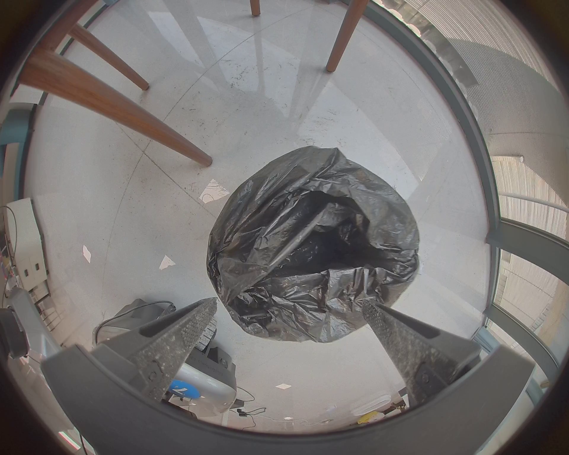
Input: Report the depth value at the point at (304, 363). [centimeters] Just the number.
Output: 55.5
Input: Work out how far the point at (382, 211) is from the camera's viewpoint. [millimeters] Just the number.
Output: 136
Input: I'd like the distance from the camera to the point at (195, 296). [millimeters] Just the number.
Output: 429
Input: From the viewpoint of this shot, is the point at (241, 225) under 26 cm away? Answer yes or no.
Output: yes
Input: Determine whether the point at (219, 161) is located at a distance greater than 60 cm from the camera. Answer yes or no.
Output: no
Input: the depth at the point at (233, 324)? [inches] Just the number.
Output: 18.5
